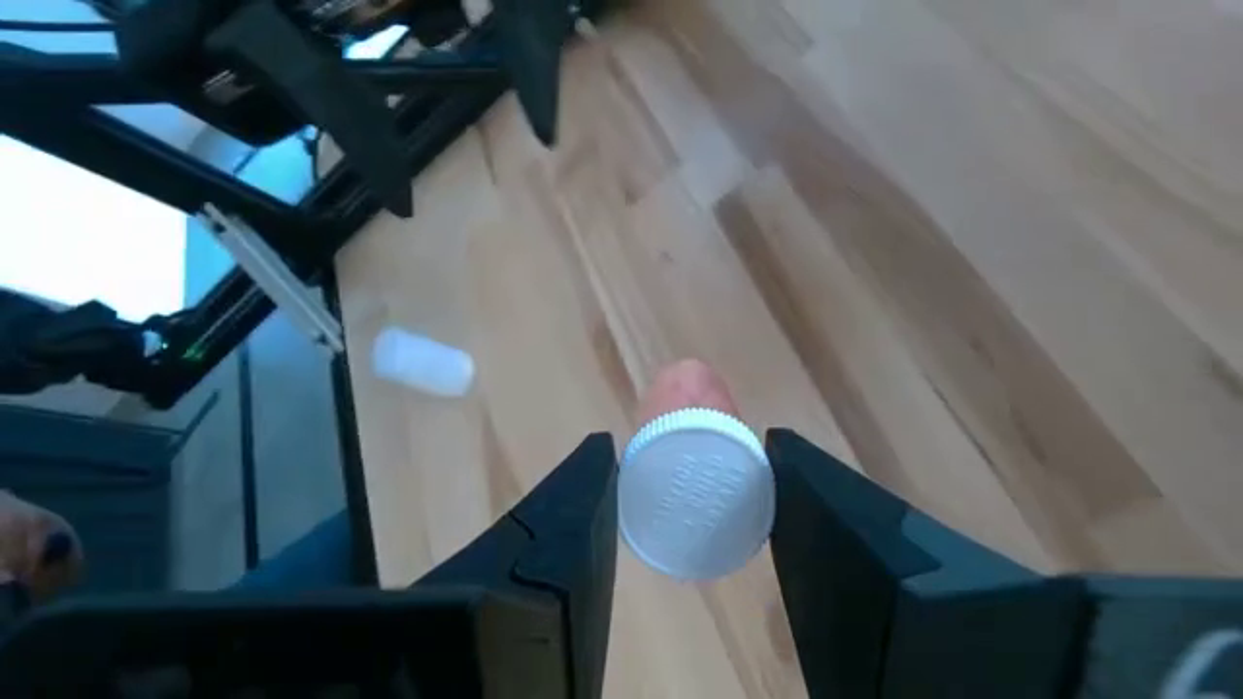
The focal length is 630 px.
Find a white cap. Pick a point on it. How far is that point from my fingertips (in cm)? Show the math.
Where the fingertips would meet: pixel (694, 456), depth ~ 10.9 cm
White cap: pixel (696, 492), depth ~ 9.6 cm
Ahead = object depth - fingertip depth = 9.6 - 10.9 = -1.3 cm
Right of the fingertips ~ -0.1 cm
Down from the fingertips ~ 0.3 cm
Distance = sqrt(ahead**2 + right**2 + down**2) = sqrt((-1.3)**2 + (-0.1)**2 + 0.3**2) = 1.3 cm
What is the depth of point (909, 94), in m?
0.320
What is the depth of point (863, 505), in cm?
7.6
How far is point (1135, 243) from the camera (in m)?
0.251
